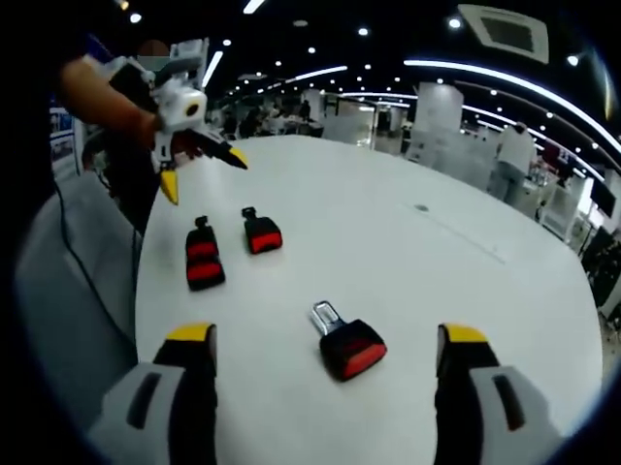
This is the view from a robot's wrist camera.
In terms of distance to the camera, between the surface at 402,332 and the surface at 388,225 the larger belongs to the surface at 388,225.
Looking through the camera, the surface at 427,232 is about 37.1 cm away.
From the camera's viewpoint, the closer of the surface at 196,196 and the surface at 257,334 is the surface at 257,334.
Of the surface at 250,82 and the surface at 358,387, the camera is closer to the surface at 358,387.
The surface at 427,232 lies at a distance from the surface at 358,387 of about 32.6 cm.
